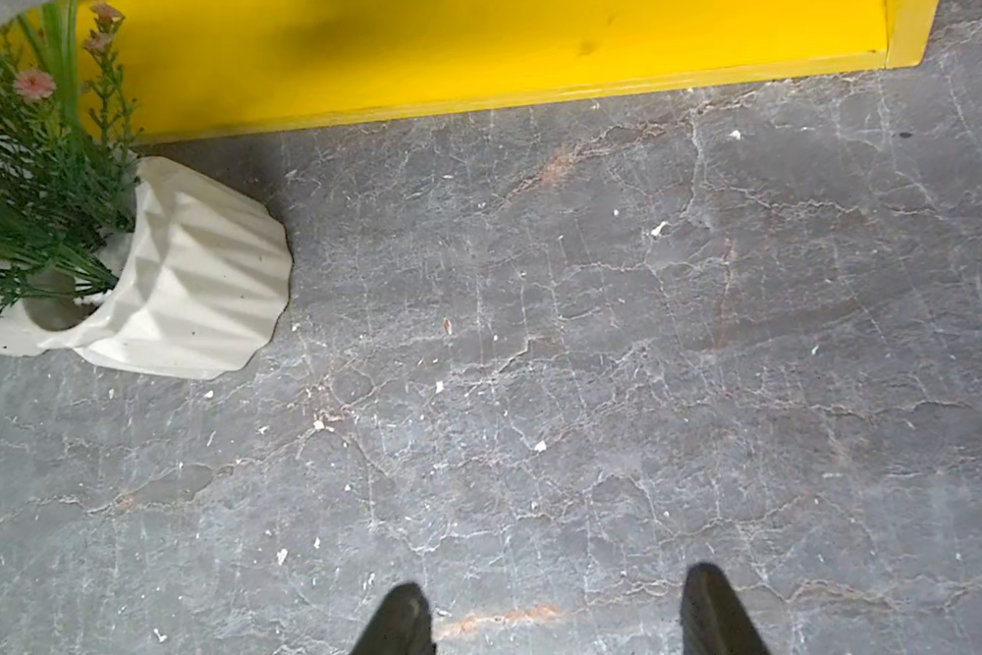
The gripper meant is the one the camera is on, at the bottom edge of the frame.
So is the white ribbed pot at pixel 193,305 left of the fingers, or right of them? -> left
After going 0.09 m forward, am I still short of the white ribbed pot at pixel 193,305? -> yes
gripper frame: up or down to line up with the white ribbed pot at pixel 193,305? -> down
